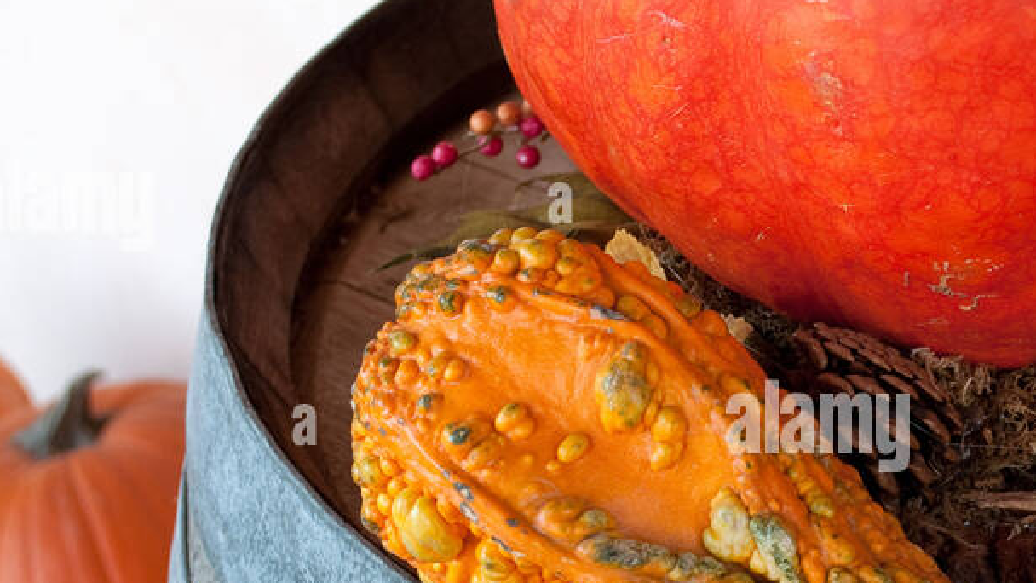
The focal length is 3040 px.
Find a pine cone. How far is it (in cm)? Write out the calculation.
Location: (883, 384)
Edges: (811, 328), (943, 471)
Size in the image = √((943 - 811)² + (471 - 328)²) = 195 px
Physical size ≈ 6.4 cm
Depth = focal length · physical size / size in the image = 3040 · 6.4 / 195 = 99.8 cm
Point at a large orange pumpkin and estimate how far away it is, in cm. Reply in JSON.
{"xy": [40, 580], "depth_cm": 170.9}
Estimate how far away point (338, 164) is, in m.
1.164
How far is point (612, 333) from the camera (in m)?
0.943
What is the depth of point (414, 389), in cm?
93.6
